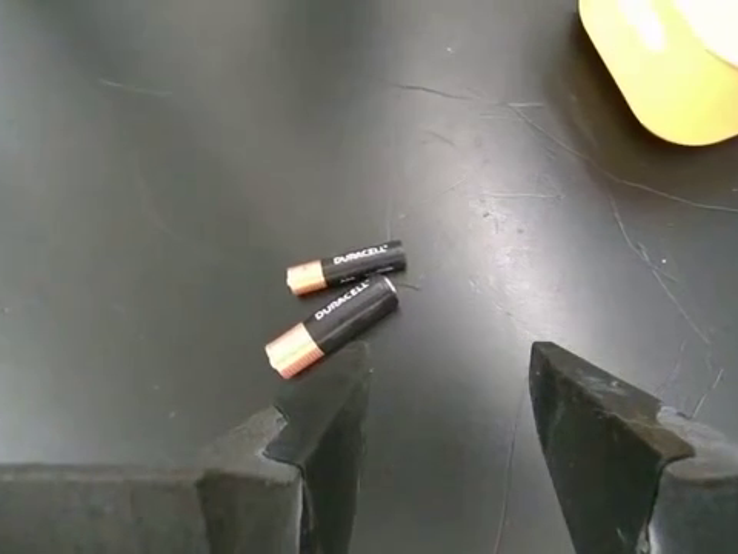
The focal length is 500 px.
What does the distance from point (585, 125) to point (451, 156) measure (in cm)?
5.5

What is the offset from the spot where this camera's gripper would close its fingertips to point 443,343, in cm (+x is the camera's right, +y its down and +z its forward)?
(1.1, 0.5, 7.1)

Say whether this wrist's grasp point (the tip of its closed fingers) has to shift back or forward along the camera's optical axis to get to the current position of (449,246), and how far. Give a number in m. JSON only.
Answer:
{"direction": "forward", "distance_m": 0.078}

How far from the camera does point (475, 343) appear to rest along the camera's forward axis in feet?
0.587

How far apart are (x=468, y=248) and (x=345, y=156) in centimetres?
6.0

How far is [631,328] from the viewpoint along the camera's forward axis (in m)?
0.176

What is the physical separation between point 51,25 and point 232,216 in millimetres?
118

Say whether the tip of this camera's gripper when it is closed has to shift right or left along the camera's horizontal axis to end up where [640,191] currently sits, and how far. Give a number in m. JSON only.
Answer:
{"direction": "right", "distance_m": 0.088}

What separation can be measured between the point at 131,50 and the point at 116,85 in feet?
0.054

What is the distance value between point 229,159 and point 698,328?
0.188m

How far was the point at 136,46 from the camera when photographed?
0.209 m

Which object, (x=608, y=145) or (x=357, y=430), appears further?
(x=608, y=145)

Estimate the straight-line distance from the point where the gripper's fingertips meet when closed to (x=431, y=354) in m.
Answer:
0.072

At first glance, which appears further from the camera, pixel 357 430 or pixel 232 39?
pixel 232 39

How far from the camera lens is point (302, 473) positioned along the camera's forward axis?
0.199 feet

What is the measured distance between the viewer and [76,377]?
18.6 centimetres

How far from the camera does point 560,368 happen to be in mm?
87

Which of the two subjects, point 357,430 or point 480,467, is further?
point 480,467

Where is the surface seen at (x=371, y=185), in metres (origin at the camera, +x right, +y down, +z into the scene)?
(0.001, -0.035, 0.193)

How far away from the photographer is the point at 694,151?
189 millimetres

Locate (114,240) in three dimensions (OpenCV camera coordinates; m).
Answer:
(-0.097, -0.014, 0.195)

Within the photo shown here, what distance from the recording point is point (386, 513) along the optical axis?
0.170m

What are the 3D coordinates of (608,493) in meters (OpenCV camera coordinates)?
(0.035, 0.032, 0.070)

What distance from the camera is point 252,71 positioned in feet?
0.669

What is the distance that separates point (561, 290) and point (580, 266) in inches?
0.45
